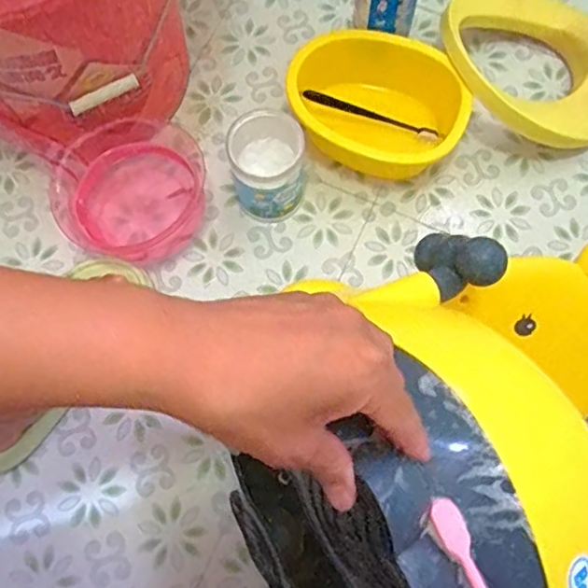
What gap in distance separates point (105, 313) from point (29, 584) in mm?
564

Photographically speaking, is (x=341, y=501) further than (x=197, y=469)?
No

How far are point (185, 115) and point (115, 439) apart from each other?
428 millimetres

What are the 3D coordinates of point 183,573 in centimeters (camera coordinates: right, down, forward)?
(-11.8, 29.9, 63.9)

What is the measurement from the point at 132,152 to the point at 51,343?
1.897 ft

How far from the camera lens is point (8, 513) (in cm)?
66.1

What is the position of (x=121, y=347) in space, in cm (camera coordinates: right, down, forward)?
(-6.3, 2.0, 21.9)

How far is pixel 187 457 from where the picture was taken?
669 millimetres

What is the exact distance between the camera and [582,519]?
38.1 cm

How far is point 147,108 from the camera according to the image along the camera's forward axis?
717 millimetres

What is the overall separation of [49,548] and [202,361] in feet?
1.788

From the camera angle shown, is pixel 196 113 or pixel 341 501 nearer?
pixel 341 501

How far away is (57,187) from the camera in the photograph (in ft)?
2.281

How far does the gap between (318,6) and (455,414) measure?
691mm

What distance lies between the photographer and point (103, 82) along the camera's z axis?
63.4 centimetres

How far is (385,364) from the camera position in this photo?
24.0 centimetres

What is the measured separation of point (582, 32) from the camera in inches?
29.98

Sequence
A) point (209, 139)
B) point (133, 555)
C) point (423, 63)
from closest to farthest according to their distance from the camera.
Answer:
point (133, 555)
point (423, 63)
point (209, 139)

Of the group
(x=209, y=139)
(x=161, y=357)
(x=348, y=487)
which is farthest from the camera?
(x=209, y=139)

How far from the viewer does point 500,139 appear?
2.556ft

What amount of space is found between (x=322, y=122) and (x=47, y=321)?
0.582m

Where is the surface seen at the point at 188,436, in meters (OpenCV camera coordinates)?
(-0.120, 0.161, 0.674)

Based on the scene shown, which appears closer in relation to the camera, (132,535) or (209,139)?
(132,535)
